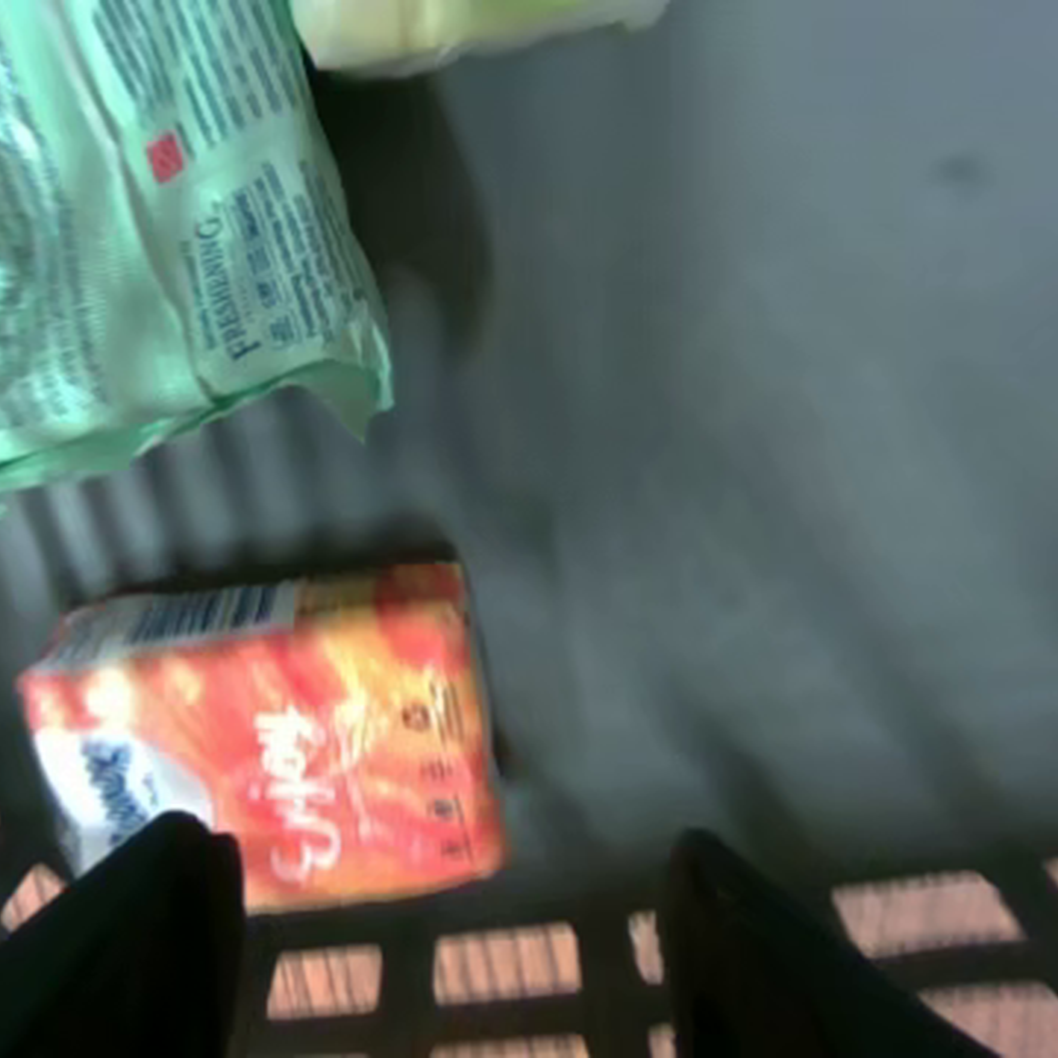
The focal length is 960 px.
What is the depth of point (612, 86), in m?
0.14
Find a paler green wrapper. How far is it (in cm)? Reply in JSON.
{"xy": [119, 274], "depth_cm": 12.6}
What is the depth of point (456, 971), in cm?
17.2
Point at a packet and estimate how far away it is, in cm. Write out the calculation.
Location: (263, 706)
Opposite edges: (45, 771), (483, 722)
Span in pixels = √((483 − 45)² + (771 − 722)²) = 441 px
True span ≈ 7.5 cm
Distance = focal length × true span / span in pixels = 960 × 7.5 / 441 = 16.3 cm
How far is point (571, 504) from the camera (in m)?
0.17
